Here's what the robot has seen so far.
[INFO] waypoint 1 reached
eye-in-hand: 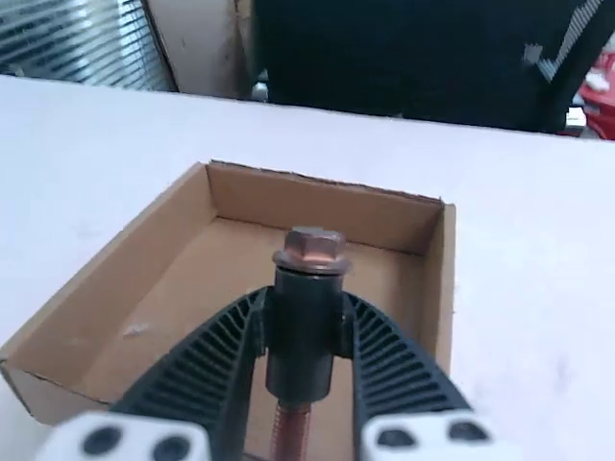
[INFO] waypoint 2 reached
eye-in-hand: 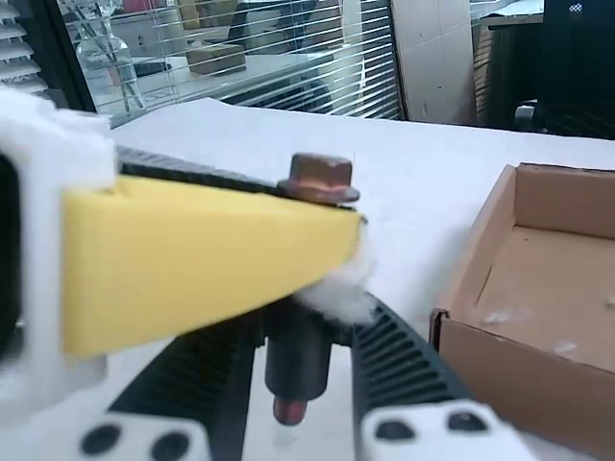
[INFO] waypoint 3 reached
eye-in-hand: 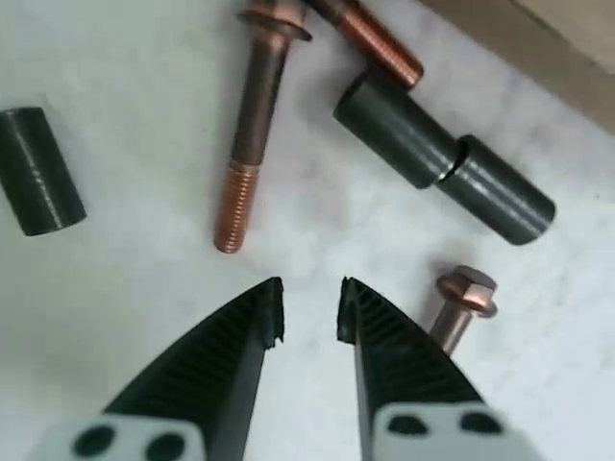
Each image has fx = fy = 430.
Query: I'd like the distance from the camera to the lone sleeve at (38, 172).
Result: About 0.122m.
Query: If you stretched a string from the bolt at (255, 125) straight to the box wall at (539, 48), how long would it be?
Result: Looks like 0.080m.
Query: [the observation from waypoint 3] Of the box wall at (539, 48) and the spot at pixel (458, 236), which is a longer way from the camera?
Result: It would be the spot at pixel (458, 236).
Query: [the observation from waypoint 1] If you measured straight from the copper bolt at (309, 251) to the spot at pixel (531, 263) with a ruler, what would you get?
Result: I'd say 0.192m.
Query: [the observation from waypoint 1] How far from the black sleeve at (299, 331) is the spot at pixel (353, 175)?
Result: Best guess: 0.223m.
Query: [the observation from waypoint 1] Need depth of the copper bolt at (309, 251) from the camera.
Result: 0.116m.
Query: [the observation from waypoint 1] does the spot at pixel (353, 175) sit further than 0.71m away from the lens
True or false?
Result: False
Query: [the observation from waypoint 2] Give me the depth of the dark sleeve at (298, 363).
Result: Close to 0.119m.
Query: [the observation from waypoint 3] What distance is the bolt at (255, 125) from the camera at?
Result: I'd say 0.120m.
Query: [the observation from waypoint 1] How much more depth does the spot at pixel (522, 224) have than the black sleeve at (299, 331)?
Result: Around 0.166m, I think.
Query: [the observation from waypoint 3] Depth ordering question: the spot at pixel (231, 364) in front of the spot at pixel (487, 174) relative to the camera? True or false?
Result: True
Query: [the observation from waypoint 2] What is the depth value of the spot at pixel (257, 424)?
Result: 0.174m or so.
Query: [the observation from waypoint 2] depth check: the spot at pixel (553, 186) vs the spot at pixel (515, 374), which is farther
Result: The spot at pixel (553, 186), by depth.
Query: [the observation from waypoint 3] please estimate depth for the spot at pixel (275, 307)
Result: Approximately 0.119m.
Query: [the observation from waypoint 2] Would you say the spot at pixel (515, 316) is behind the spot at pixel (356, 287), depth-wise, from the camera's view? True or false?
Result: True
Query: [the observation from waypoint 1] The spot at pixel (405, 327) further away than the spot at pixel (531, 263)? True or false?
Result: False
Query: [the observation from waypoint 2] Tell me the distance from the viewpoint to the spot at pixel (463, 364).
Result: It's 0.162m away.
